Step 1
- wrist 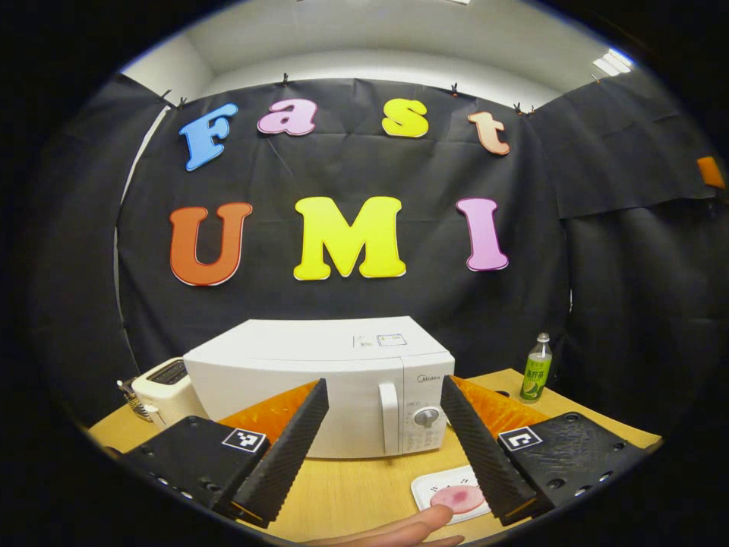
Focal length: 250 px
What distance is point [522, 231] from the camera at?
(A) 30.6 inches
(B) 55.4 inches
A
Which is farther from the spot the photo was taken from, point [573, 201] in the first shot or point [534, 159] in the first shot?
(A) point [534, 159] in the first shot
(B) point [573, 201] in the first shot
A
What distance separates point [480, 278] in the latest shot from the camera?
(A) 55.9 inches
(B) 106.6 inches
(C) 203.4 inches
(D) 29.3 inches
D
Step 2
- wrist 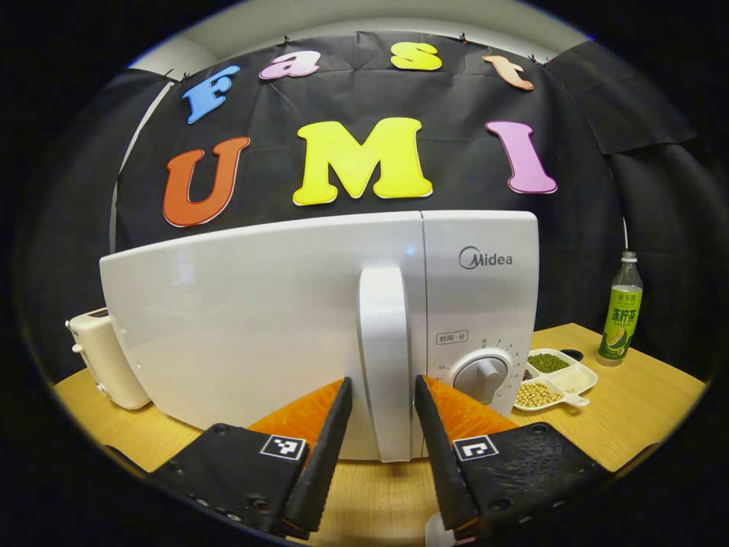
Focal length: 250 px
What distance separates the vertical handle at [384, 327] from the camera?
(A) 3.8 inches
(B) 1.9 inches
A
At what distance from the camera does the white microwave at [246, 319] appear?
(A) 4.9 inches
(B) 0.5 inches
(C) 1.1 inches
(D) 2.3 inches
A
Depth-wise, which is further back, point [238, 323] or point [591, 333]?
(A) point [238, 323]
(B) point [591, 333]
B
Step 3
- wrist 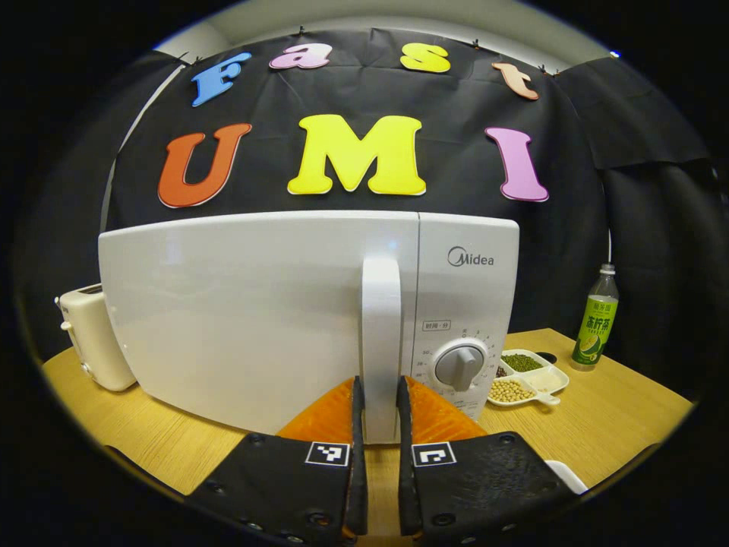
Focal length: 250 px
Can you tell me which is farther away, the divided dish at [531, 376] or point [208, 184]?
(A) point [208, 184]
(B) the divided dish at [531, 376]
A
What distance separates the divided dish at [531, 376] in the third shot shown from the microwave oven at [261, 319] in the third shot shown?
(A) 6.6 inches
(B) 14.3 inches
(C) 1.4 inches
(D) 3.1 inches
B
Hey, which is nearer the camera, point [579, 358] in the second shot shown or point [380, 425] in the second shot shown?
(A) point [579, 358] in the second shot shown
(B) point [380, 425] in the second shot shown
B
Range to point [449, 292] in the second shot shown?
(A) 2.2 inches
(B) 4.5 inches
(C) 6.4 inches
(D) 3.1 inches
B
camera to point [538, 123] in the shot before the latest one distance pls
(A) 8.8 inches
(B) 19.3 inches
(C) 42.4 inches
B
